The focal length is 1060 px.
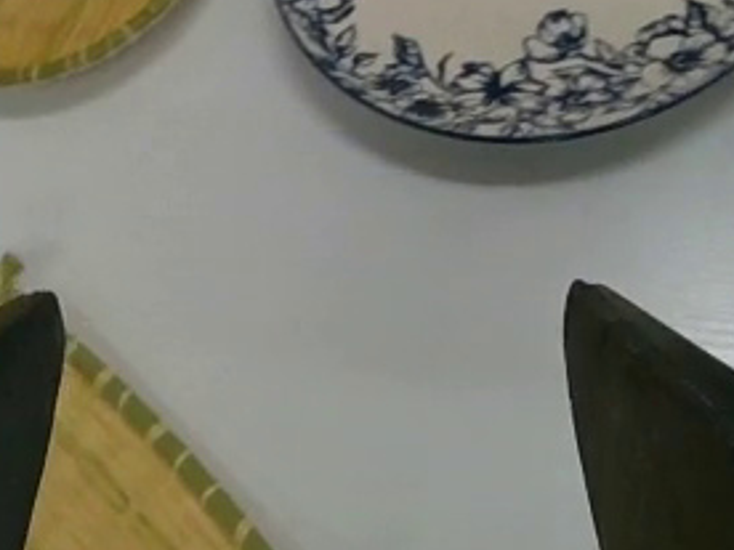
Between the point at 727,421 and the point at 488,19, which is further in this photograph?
the point at 488,19

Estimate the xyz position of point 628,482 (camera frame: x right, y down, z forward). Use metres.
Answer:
(0.030, 0.023, 0.122)

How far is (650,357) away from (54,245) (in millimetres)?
339

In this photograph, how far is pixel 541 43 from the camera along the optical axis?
381 millimetres

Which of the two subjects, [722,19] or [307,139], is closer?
[722,19]

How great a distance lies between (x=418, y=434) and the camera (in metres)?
0.355

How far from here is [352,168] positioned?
394 mm

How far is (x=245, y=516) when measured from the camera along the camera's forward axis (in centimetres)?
35.3

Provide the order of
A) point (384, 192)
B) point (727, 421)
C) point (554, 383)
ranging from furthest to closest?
point (384, 192), point (554, 383), point (727, 421)

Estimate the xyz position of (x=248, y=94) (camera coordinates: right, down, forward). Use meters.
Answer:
(-0.048, -0.073, 0.418)

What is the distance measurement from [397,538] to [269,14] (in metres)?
0.215

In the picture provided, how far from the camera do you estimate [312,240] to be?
0.389 m

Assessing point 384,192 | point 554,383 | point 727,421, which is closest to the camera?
point 727,421

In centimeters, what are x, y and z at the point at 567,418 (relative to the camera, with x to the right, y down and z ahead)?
(6.4, 4.5, 34.3)

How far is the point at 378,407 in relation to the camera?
0.361 m

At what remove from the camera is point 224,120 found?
0.417 m

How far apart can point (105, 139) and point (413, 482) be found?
19.2cm

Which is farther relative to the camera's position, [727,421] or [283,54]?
[283,54]

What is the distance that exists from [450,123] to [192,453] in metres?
0.145

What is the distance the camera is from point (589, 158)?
0.370 m

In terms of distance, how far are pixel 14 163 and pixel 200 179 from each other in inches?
3.50

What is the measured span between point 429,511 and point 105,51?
223 mm

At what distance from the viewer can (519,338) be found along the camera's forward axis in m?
0.356
